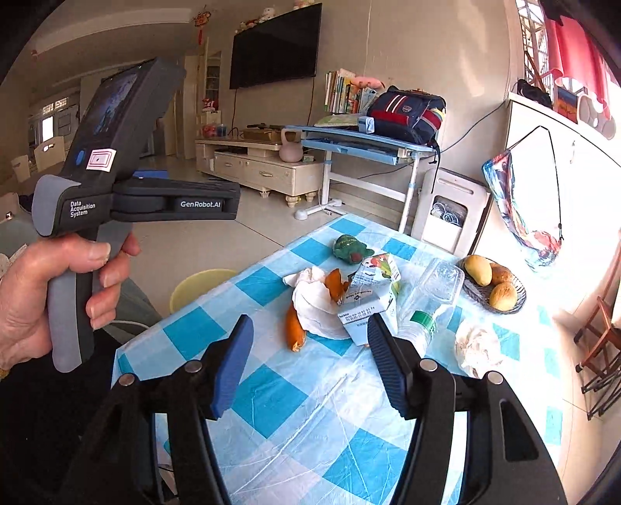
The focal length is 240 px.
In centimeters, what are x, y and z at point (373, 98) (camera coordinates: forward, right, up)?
(118.9, 38.3, 99.6)

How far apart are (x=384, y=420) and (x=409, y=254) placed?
305 millimetres

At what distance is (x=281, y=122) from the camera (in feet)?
5.971

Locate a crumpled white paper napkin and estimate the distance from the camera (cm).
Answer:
(316, 303), 28.0 cm

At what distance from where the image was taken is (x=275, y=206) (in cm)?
163.9

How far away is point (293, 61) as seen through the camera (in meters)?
1.389

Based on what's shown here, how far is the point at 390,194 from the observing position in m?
1.282

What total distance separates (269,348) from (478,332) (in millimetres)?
248

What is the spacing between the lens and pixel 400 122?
850 millimetres

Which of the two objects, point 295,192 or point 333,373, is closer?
point 333,373

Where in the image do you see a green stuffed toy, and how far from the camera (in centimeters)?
[351, 249], 36.8 centimeters

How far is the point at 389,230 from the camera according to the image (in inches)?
19.01

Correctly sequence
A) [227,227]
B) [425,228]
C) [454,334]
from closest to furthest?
1. [454,334]
2. [425,228]
3. [227,227]

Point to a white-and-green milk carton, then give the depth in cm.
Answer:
(369,299), 20.5 cm

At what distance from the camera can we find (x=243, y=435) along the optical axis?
156 mm

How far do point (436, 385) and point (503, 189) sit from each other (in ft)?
3.854

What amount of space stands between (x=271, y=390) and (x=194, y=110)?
14.212 ft

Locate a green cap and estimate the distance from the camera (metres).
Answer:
(422, 317), 0.230 metres

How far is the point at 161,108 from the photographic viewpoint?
0.083 metres

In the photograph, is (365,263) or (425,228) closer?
(365,263)

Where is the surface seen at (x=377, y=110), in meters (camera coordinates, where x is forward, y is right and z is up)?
(0.915, 0.305, 0.693)
